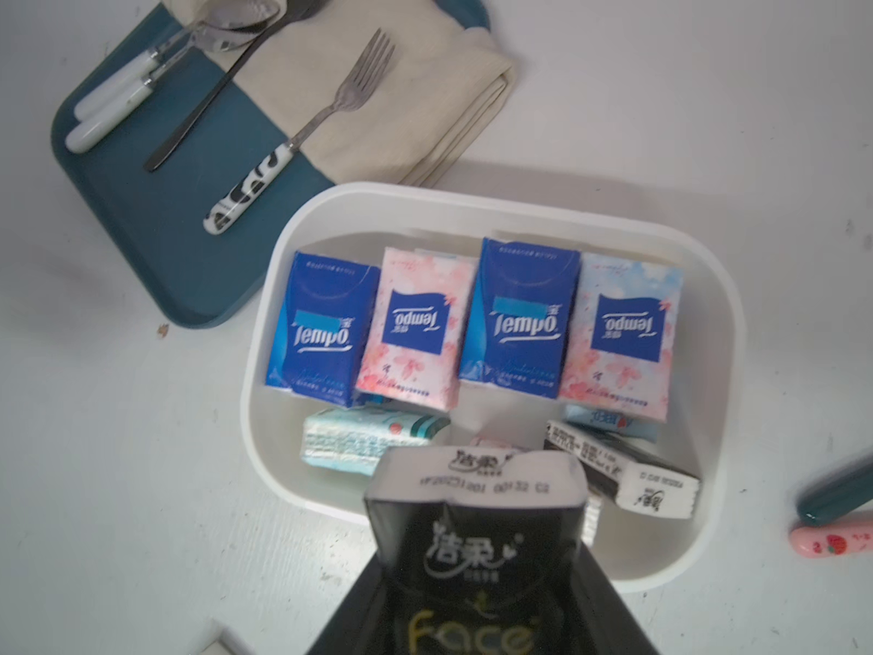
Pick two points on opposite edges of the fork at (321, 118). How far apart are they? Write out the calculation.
Physical size ≈ 18.5 cm
Edges: (214, 235), (391, 44)
Size in the image = √((391 - 214)² + (235 - 44)²) = 260 px
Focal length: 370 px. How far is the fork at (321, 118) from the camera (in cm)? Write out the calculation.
Depth = focal length × physical size / size in the image = 370 × 18.5 / 260 = 26.3 cm
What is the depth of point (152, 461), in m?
0.271
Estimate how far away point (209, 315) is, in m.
0.275
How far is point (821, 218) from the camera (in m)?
0.240
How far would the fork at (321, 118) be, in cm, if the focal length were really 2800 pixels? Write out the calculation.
Depth = focal length × physical size / size in the image = 2800 × 18.5 / 260 = 199.2 cm
